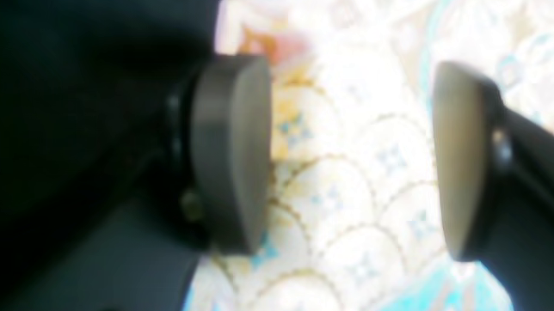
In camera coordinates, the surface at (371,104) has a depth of 17 centimetres.
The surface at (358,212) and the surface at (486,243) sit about 9 centimetres from each other.
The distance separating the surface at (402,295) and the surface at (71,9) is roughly 14 centimetres.
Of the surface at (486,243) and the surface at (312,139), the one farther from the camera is the surface at (312,139).
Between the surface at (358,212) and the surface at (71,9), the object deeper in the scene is the surface at (358,212).
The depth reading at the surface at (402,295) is 18 centimetres.
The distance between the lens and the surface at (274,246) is 16 centimetres.
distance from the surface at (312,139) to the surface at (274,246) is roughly 4 centimetres
